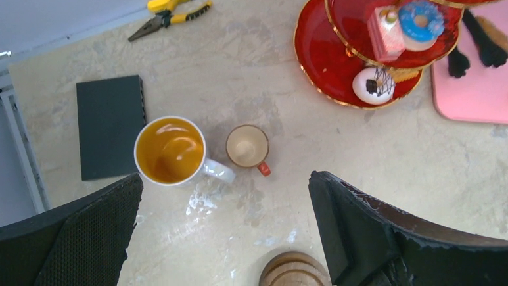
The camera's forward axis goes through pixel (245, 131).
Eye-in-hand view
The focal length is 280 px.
how far away is the mug from the gripper's fingertips in x, y and z? use centimeters and camera axes x right, y down, z forward, measuring from the fingertips. (-10.1, 0.4, 26.0)
